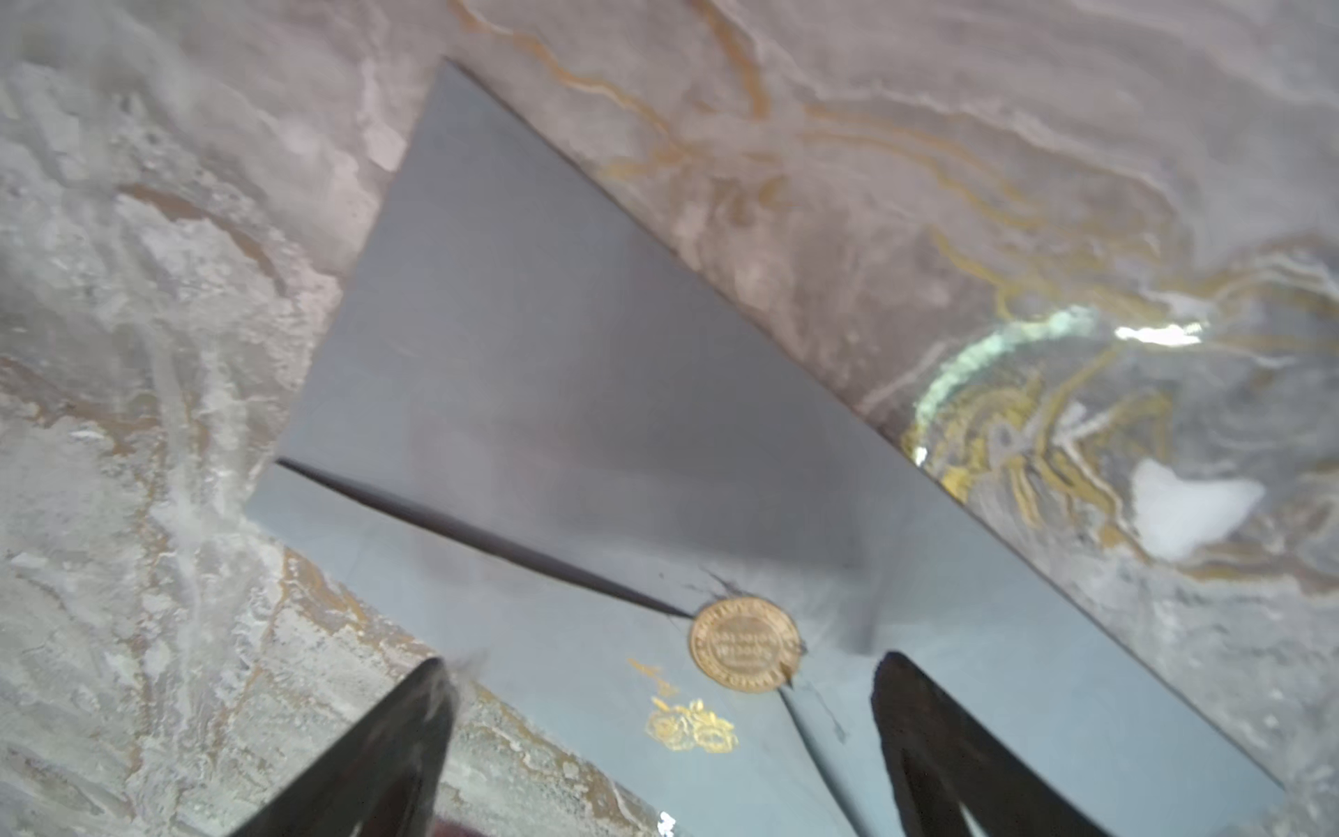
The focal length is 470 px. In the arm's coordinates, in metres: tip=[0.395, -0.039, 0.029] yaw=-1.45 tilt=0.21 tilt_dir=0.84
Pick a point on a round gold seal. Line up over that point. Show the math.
Round gold seal: pixel (747, 646)
Where the gripper would land: (674, 615)
Error right in the image ≈ 0.017 m
Error up in the image ≈ -0.006 m
Image right, in the arm's axes = (cos(yaw), sin(yaw)) = (cos(-1.45), sin(-1.45)) = (0.121, -0.993)
Image up, in the arm's axes = (-sin(yaw), cos(yaw)) = (0.993, 0.121)
Move = error right · image right + error up · image up = 0.017 · (0.121, -0.993) + (-0.006) · (0.993, 0.121) = (-0.004, -0.018) m
Goal = tip + move = (0.395, -0.039) + (-0.004, -0.018) = (0.391, -0.057) m
Length of the move = √((-0.004)² + (-0.018)²) = 0.018 m
Lined up before the move (within 0.02 m)? 0.018 < 0.02, so yes
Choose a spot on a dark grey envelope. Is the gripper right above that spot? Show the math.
Dark grey envelope: pixel (579, 398)
Where the gripper would land: (674, 615)
Error right in the image ≈ -0.020 m
Error up in the image ≈ 0.050 m
Image right, in the arm's axes = (cos(yaw), sin(yaw)) = (cos(-1.45), sin(-1.45)) = (0.121, -0.993)
Image up, in the arm's axes = (-sin(yaw), cos(yaw)) = (0.993, 0.121)
Move = error right · image right + error up · image up = -0.020 · (0.121, -0.993) + 0.050 · (0.993, 0.121) = (0.047, 0.026) m
Goal = tip + move = (0.395, -0.039) + (0.047, 0.026) = (0.442, -0.013) m
Length of the move = √(0.047² + 0.026²) = 0.054 m
Lined up (within 0.02 m)? 0.054 ≥ 0.02, so no
